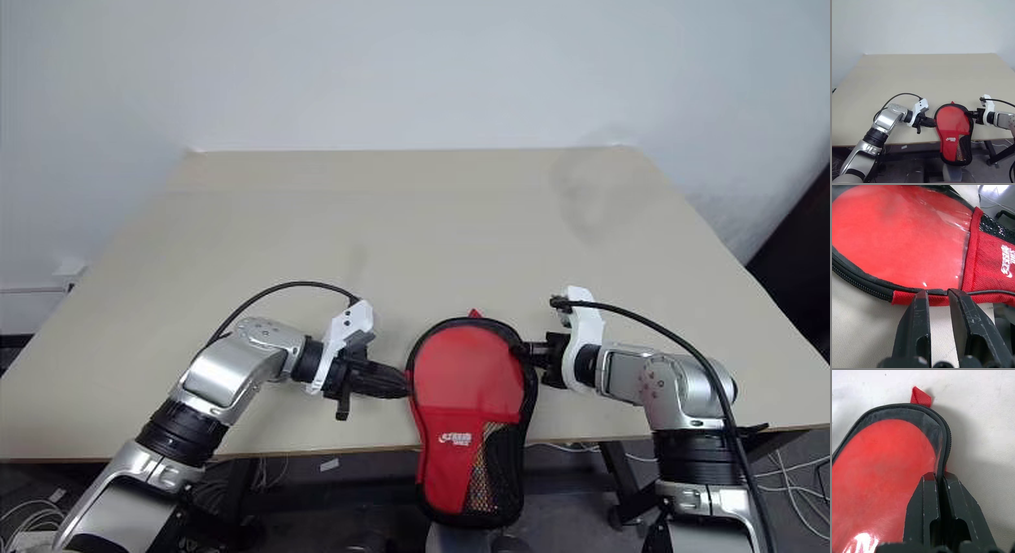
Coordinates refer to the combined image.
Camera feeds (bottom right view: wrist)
Is the point at (x=851, y=510) nearer to the point the photo was taken from than the point at (x=977, y=469)?
Options: Yes | No

No

What distance separates the case at (x=874, y=477) from the camera?
Options: 213 millimeters | 345 millimeters | 132 millimeters

132 millimeters

Not the pixel distance, the real one: how far is the point at (x=893, y=515) from the point at (x=865, y=508)?
Options: 15 millimeters | 31 millimeters

31 millimeters

Estimate the camera's range to the point at (x=1013, y=532).
Options: 187 millimeters | 90 millimeters

90 millimeters

what's the real distance the case at (x=874, y=477) to the point at (x=977, y=469)
Options: 25 millimeters | 46 millimeters | 85 millimeters

85 millimeters

Give me the direct distance from the point at (x=920, y=450) to the point at (x=1013, y=532).
Options: 46 millimeters | 79 millimeters

79 millimeters

